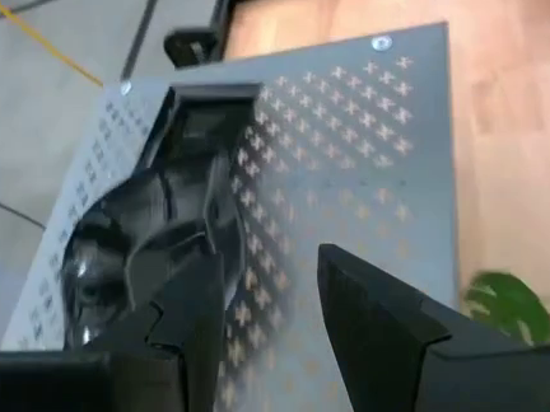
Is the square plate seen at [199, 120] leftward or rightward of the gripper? I'm going with left.
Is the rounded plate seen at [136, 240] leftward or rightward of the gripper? I'm going with left.
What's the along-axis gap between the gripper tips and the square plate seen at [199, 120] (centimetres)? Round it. 14 centimetres from the fingertips.
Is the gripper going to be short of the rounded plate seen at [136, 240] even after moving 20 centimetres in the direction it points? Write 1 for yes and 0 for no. 0
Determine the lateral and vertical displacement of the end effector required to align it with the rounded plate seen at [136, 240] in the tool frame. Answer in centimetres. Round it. Move 5 centimetres left and 3 centimetres down.
